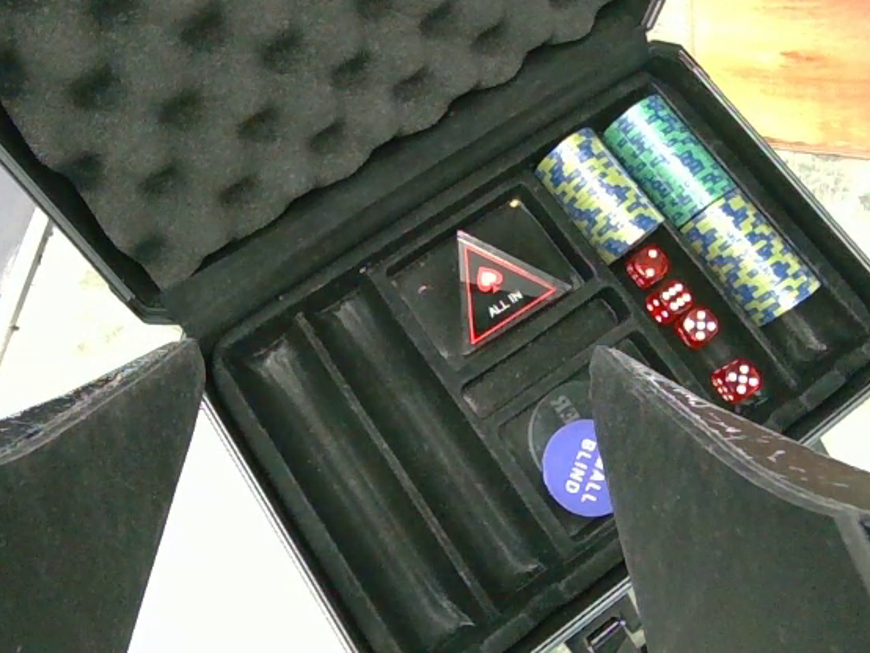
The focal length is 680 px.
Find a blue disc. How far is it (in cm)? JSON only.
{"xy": [572, 460], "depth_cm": 34.3}
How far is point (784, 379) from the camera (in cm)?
35.2
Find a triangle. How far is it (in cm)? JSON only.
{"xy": [508, 291], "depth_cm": 37.4}
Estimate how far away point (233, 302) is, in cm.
32.7
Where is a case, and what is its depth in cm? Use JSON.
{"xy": [374, 418], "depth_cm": 35.1}
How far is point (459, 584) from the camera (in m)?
0.326
